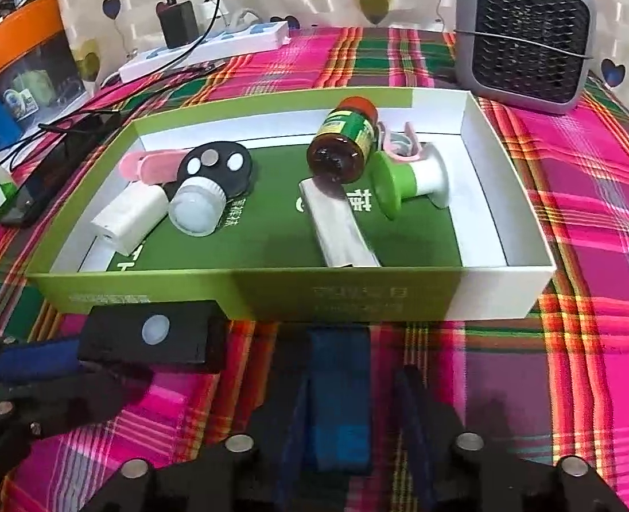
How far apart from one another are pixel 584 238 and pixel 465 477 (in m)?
0.156

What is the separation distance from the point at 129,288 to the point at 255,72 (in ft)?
0.967

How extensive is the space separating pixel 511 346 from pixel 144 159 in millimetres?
201

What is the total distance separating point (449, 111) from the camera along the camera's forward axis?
0.670ft

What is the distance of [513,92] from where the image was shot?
233 millimetres

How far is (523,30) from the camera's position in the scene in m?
0.193

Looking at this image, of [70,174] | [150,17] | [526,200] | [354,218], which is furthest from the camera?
[150,17]

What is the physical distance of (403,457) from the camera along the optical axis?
0.103 meters

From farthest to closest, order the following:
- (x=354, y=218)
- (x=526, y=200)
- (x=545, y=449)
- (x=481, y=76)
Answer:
(x=481, y=76) → (x=354, y=218) → (x=526, y=200) → (x=545, y=449)

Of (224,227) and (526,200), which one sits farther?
(224,227)

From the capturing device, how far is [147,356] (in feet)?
0.387

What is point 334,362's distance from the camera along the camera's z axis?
0.377 ft

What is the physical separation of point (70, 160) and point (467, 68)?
36.1cm

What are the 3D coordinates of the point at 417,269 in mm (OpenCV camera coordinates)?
(32, 4, 108)

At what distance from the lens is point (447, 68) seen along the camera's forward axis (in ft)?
1.002

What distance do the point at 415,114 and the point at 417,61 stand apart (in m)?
0.173

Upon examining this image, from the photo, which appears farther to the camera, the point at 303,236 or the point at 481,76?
the point at 481,76

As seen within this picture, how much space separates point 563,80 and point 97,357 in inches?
13.69

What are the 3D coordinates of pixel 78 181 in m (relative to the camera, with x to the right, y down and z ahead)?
(-0.208, -0.069, 0.257)

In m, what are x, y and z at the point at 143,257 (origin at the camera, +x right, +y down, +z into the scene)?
(-0.093, -0.001, 0.176)

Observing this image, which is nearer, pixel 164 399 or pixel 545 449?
pixel 545 449

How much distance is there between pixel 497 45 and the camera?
0.694 ft

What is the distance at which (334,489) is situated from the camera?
0.324 ft
